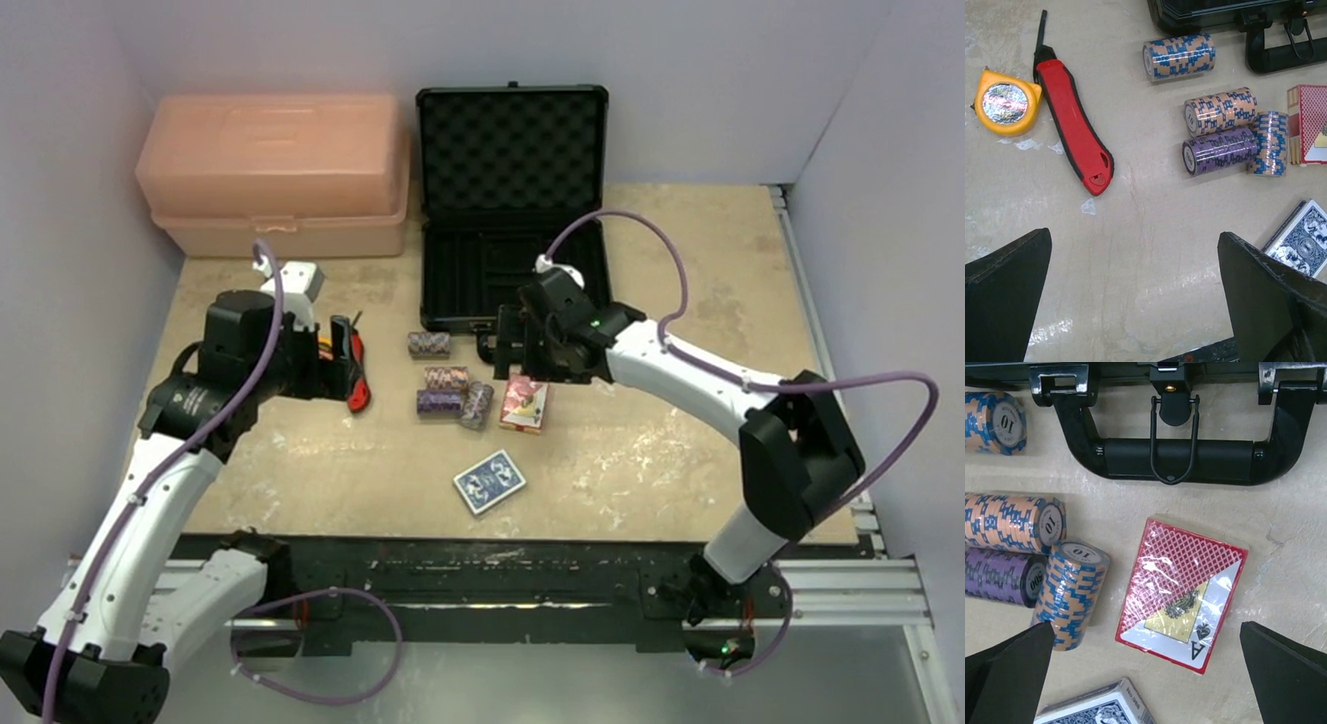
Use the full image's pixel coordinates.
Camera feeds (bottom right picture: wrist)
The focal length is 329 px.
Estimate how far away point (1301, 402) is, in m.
0.154
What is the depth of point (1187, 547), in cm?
20.2
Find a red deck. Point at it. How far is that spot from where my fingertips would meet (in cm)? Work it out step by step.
Where the fingertips would meet: pixel (1146, 627), depth ≈ 14.6 cm
Red deck: pixel (1180, 592), depth ≈ 20.9 cm
Forward = object depth - fingertip depth = 20.9 - 14.6 = 6.3 cm
Right of the fingertips ≈ 2.1 cm
Down from the fingertips ≈ -0.7 cm
Distance = √(forward² + right² + down²) = √(6.3² + 2.1² + (-0.7)²) = 6.7 cm
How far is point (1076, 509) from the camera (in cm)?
23.6
